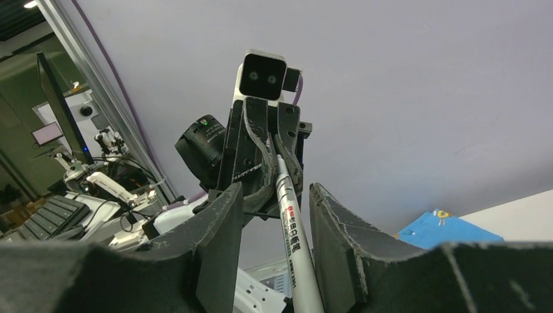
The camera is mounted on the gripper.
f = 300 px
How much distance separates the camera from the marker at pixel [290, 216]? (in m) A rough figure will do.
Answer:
I'd say 0.14 m.
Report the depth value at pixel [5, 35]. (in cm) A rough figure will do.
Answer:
373 cm from the camera.
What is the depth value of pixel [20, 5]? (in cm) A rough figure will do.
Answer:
It's roughly 344 cm from the lens.
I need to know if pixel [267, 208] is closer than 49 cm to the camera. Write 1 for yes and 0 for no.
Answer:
1
